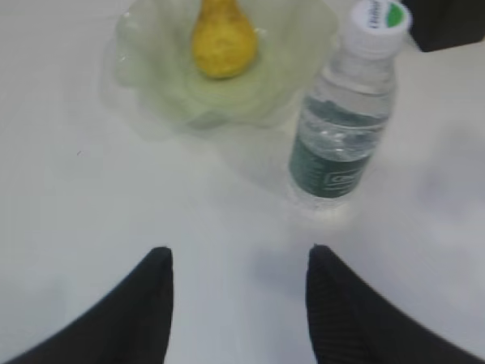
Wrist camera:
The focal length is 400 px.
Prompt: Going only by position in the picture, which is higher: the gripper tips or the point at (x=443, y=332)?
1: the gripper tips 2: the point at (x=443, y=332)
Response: 1

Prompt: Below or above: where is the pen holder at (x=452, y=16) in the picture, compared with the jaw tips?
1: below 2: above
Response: 2

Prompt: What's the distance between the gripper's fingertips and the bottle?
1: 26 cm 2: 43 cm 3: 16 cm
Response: 3

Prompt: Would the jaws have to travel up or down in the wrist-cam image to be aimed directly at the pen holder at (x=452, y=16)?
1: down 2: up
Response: 2

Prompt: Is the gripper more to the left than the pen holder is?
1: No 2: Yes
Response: 2

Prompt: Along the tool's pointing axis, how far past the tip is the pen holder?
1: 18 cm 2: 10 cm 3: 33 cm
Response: 3

